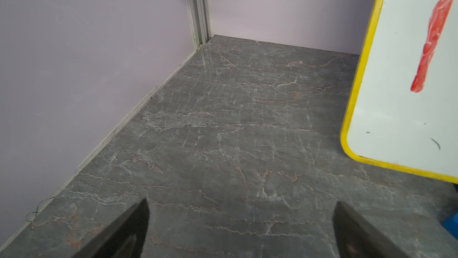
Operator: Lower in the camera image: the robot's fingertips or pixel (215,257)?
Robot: Pixel (215,257) is lower in the camera image.
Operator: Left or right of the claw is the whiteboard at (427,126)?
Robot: Right, as far as I can tell.
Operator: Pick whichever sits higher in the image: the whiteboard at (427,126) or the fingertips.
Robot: In the image, the whiteboard at (427,126) appears higher than the fingertips.
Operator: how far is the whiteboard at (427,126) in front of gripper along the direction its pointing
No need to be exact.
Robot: Still 3 in.
